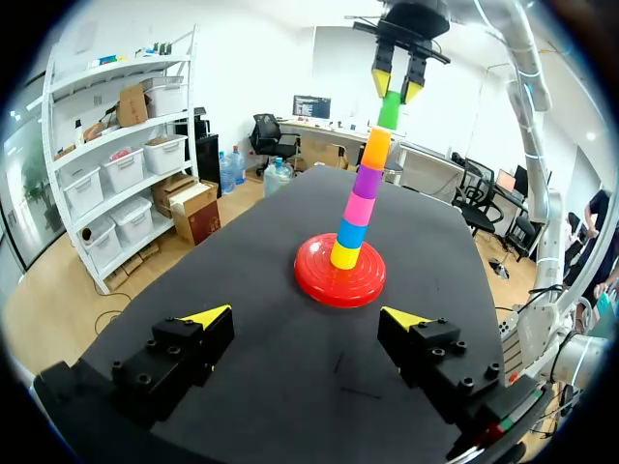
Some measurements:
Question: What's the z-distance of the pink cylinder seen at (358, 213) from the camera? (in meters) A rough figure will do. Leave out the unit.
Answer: 0.30

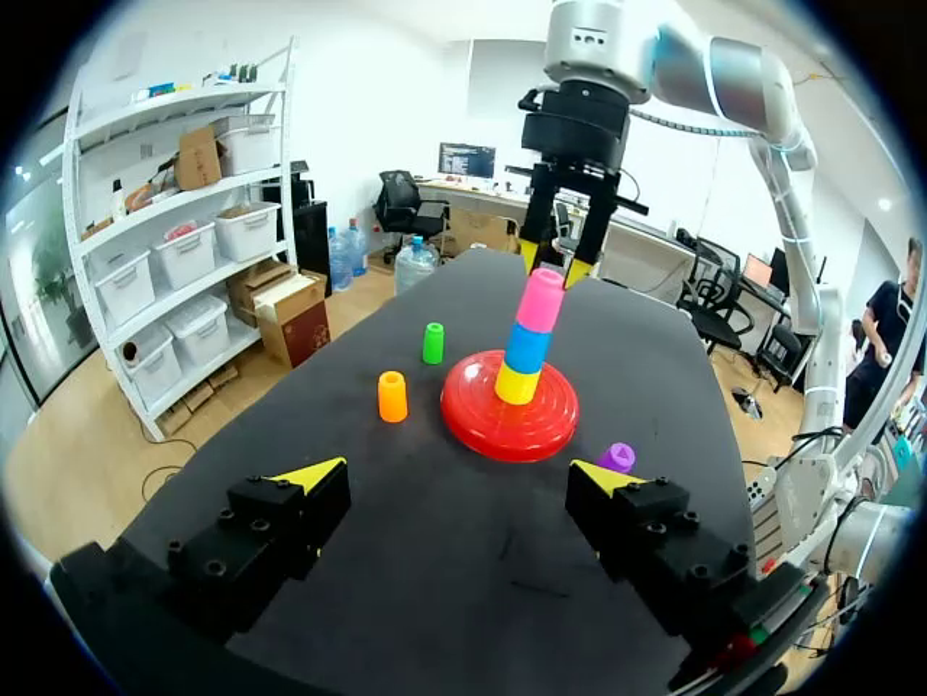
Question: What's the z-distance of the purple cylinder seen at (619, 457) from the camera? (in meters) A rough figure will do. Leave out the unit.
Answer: 0.28

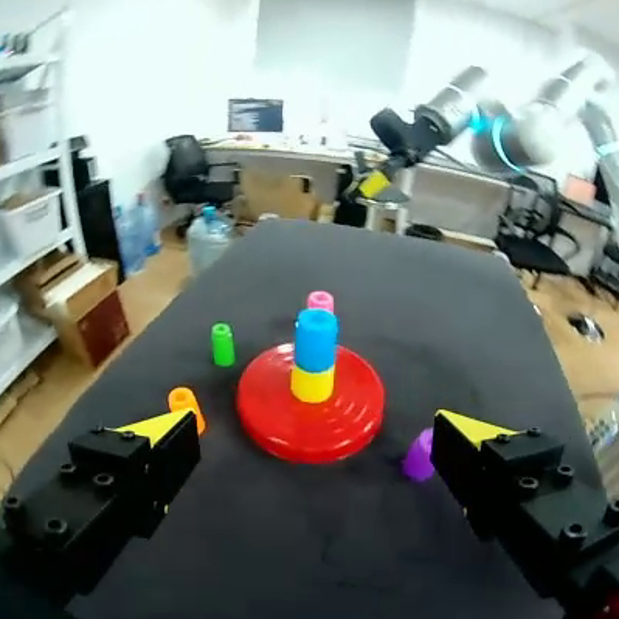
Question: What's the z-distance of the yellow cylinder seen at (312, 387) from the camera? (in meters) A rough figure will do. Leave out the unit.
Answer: 0.34

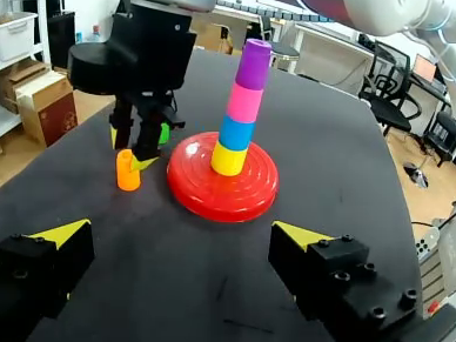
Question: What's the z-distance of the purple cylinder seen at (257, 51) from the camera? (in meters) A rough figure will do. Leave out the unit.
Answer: 0.26

